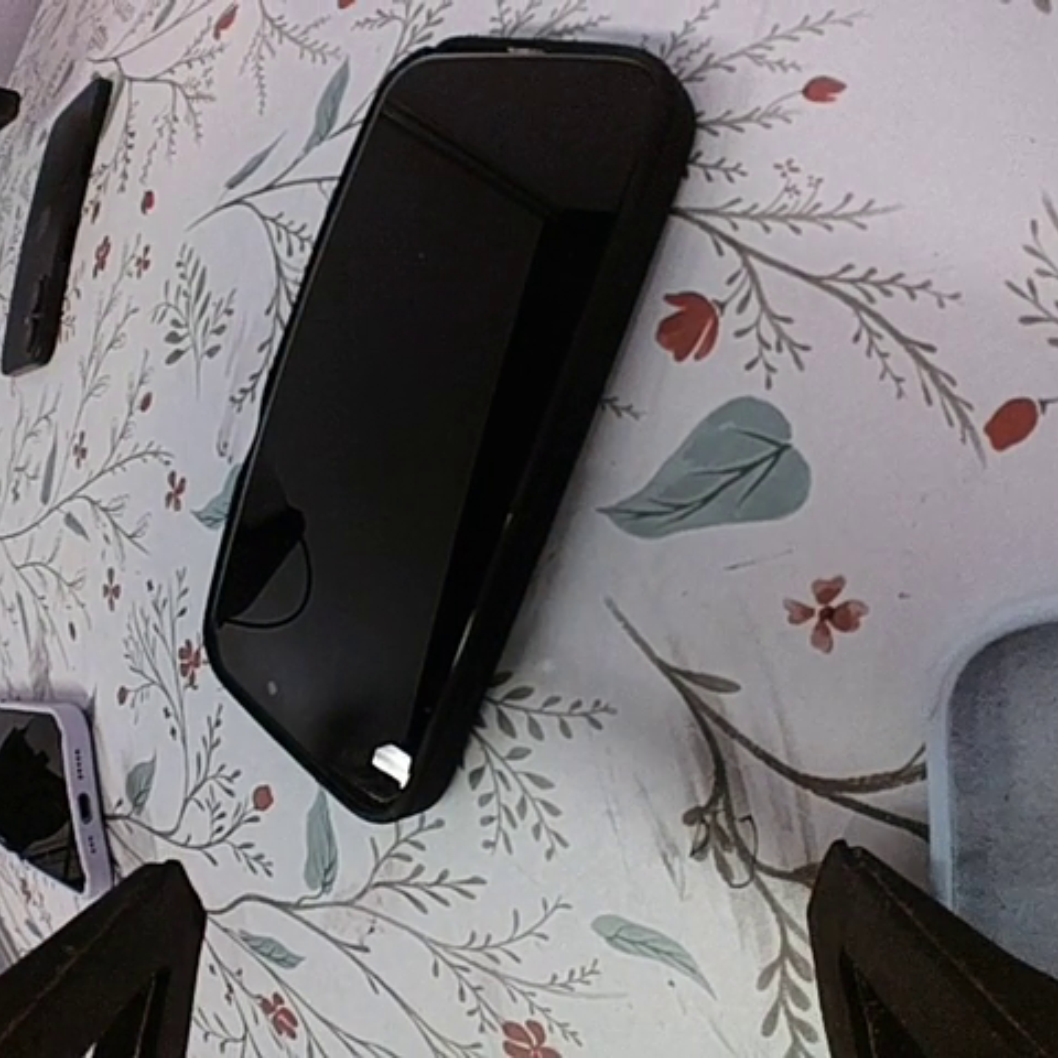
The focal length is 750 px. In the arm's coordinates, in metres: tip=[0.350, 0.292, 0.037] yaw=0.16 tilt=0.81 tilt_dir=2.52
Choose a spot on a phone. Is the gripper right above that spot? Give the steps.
Phone: pixel (505, 188)
Where the gripper would land: (612, 849)
Gap right in the picture ≈ -0.009 m
Gap up in the picture ≈ 0.113 m
Picture right, in the arm's axes = (cos(yaw), sin(yaw)) = (cos(0.16), sin(0.16)) = (0.987, 0.159)
Picture up, in the arm's axes = (-sin(yaw), cos(yaw)) = (-0.159, 0.987)
Move = gap right × picture right + gap up × picture up = -0.009 × (0.987, 0.159) + 0.113 × (-0.159, 0.987) = (-0.027, 0.110) m
Goal = tip + move = (0.350, 0.292) + (-0.027, 0.110) = (0.323, 0.402) m
Distance to move = √((-0.027)² + 0.110²) = 0.113 m
Lined up (within 0.02 m)? 0.113 ≥ 0.02, so no
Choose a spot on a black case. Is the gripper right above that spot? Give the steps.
Black case: pixel (629, 254)
Where the gripper would land: (612, 849)
Gap right in the picture ≈ 0.011 m
Gap up in the picture ≈ 0.095 m
Picture right, in the arm's axes = (cos(yaw), sin(yaw)) = (cos(0.16), sin(0.16)) = (0.987, 0.159)
Picture up, in the arm's axes = (-sin(yaw), cos(yaw)) = (-0.159, 0.987)
Move = gap right × picture right + gap up × picture up = 0.011 × (0.987, 0.159) + 0.095 × (-0.159, 0.987) = (-0.004, 0.096) m
Goal = tip + move = (0.350, 0.292) + (-0.004, 0.096) = (0.346, 0.388) m
Distance to move = √((-0.004)² + 0.096²) = 0.096 m
Lined up (within 0.02 m)? 0.096 ≥ 0.02, so no
